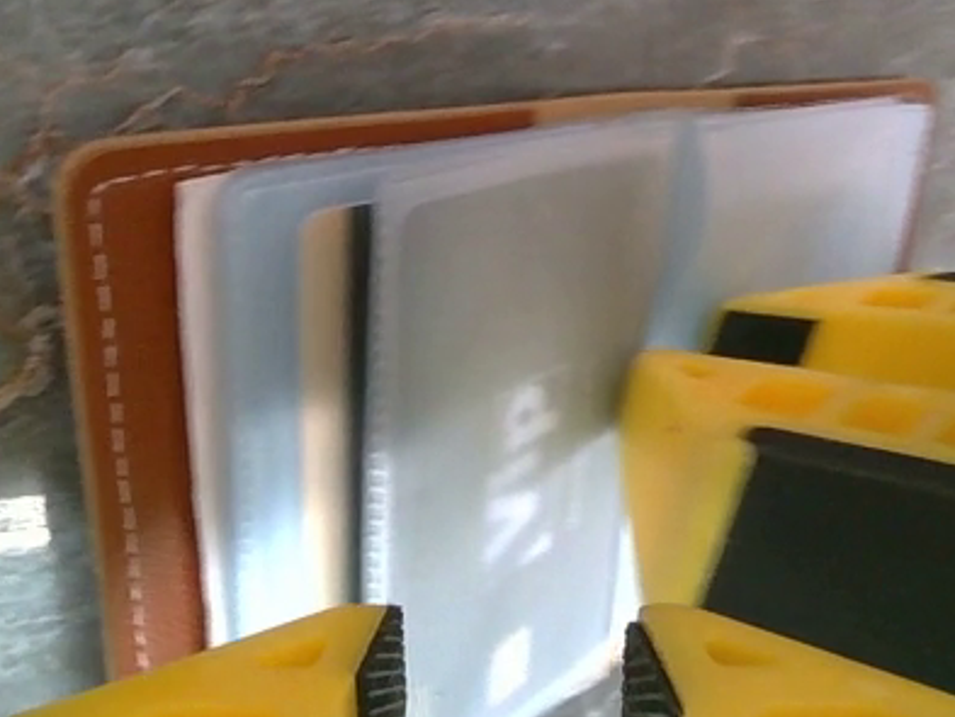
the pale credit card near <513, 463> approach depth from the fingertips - 3.8 cm
